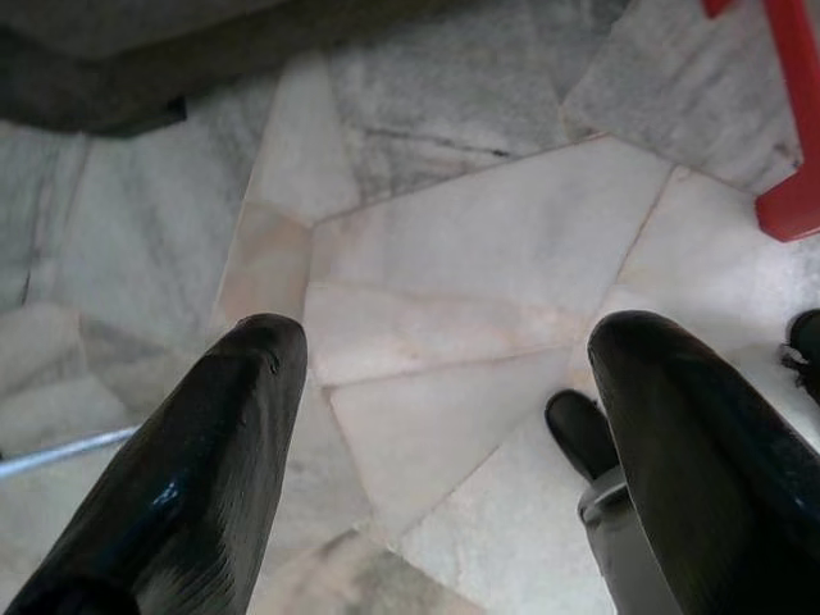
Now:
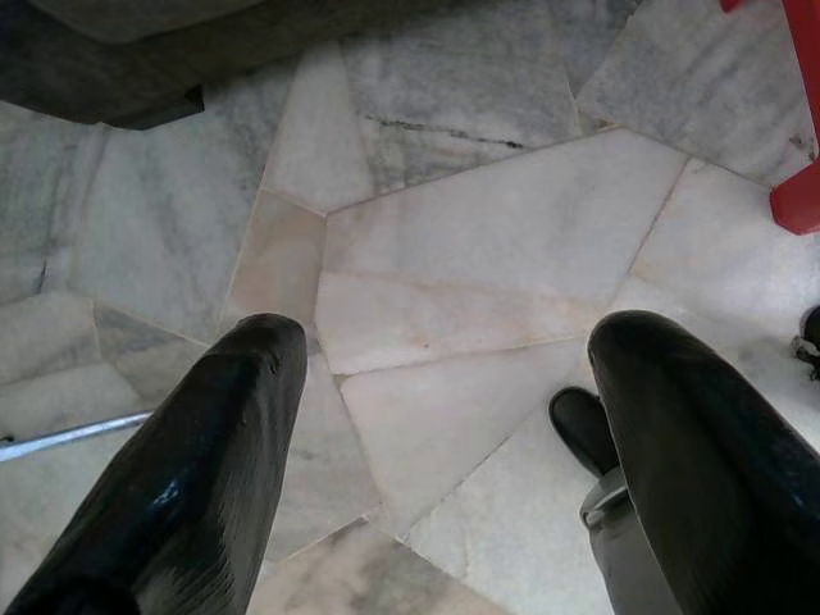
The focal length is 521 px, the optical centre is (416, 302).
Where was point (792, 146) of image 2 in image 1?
[777, 154]
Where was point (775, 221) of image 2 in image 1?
[761, 228]
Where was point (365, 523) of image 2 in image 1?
[357, 533]
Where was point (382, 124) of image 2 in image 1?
[367, 133]
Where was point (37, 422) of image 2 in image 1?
[25, 436]
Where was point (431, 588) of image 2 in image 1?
[423, 597]
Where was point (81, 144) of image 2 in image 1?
[62, 153]
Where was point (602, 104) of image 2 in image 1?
[588, 111]
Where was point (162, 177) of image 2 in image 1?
[145, 187]
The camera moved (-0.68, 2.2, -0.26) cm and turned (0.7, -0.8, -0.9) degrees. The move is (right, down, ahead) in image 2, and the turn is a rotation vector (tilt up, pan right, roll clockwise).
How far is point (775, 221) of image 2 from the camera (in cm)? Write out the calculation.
In image 1: (761, 228)
Lens distortion: small
Corrected for the turn = (761, 228) rotated by (-0.7, 0.8, 0.9) degrees = (772, 239)
Parallax in y = 239 - 221 = 18 px
Pixels from centre = 239 - 302 = -63 px
Depth = (focal length * move down - pixels from centre * move ahead) / parallax = (521 * 2.2 - (-63) * (-0.26)) / 18 = (1146.2 - 16.38) / 18 = 1129.82 / 18 = 62.8 cm
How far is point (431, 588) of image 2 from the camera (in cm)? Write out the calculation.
In image 1: (423, 597)
Lens distortion: small
Corrected for the turn = (423, 597) rotated by (-0.7, 0.8, 0.9) degrees = (426, 606)
Parallax in y = 606 - 588 = 18 px
Pixels from centre = 606 - 302 = 304 px
Depth = (focal length * move down - pixels from centre * move ahead) / parallax = (521 * 2.2 - 304 * (-0.26)) / 18 = (1146.2 - (-79.04)) / 18 = 1225.24 / 18 = 68.1 cm
